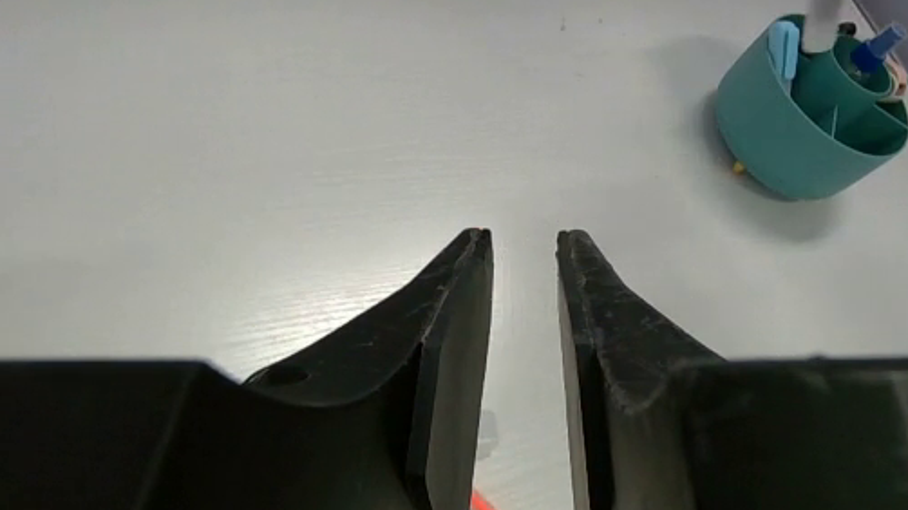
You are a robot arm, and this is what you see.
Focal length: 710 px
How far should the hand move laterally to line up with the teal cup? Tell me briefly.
It's 21 cm to the right.
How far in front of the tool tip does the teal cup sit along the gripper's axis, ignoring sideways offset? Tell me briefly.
Roughly 27 cm.
